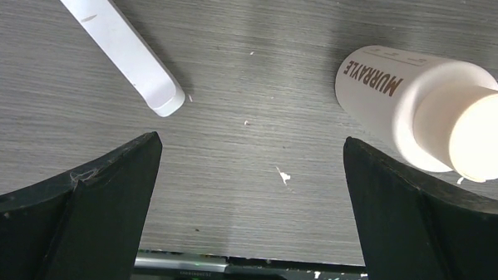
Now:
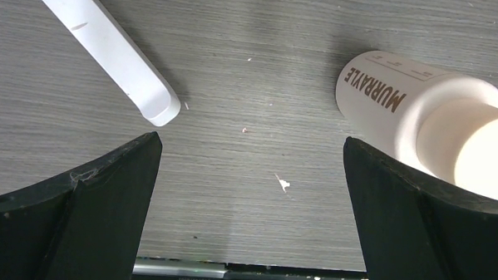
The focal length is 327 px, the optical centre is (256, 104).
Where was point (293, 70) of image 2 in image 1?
[293, 64]
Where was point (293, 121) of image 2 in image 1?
[294, 114]
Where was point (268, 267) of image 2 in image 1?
[268, 261]
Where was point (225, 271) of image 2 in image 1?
[226, 265]
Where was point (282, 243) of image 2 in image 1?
[282, 237]
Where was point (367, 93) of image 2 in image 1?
[366, 82]
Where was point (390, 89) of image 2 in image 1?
[387, 76]
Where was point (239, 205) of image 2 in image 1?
[240, 198]
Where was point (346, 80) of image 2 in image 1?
[345, 72]
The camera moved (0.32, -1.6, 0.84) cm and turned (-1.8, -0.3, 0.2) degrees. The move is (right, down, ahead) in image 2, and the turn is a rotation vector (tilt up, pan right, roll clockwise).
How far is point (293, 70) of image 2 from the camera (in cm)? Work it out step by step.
Same point in image 1: (293, 64)
Lens distortion: small
With the camera's turn undone = (293, 64) rotated by (1.8, 0.3, -0.2) degrees = (295, 53)
Shift in y = 53 - 70 = -17 px
Pixels from centre = 53 - 104 = -51 px
Depth = (focal length × move down - pixels from centre × move ahead) / shift = (327 × (-1.6) - (-51) × 0.84) / (-17) = (-523.2 - (-42.84)) / (-17) = -480.36 / (-17) = 28.3 cm
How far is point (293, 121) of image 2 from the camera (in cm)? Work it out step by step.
Same point in image 1: (294, 114)
Lens distortion: small
With the camera's turn undone = (294, 114) rotated by (1.8, 0.3, -0.2) degrees = (296, 104)
Shift in y = 104 - 121 = -17 px
Pixels from centre = 104 - 104 = 0 px
Depth = (focal length × move down - pixels from centre × move ahead) / shift = (327 × (-1.6) - 0 × 0.84) / (-17) = (-523.2 - 0) / (-17) = -523.2 / (-17) = 30.8 cm
